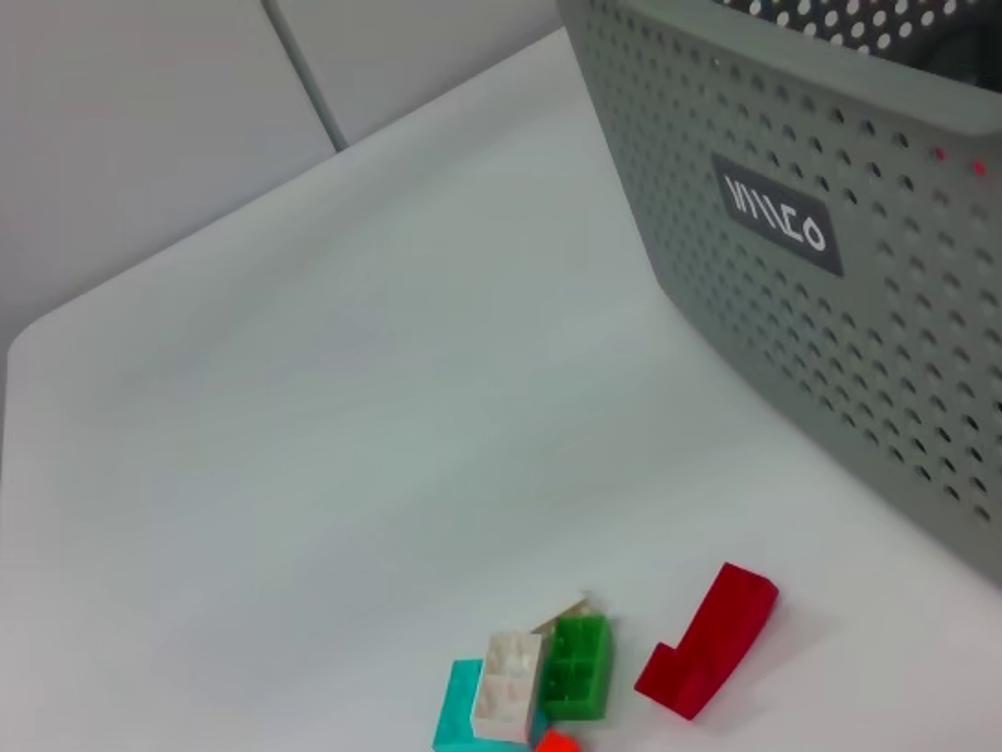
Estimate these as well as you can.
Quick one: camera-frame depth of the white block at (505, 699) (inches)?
13in.

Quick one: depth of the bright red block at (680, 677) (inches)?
12in.

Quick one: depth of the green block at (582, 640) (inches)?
13in.

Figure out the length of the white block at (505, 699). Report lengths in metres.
0.03m.

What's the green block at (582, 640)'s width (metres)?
0.02m.

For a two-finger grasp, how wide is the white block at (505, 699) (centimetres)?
2cm.

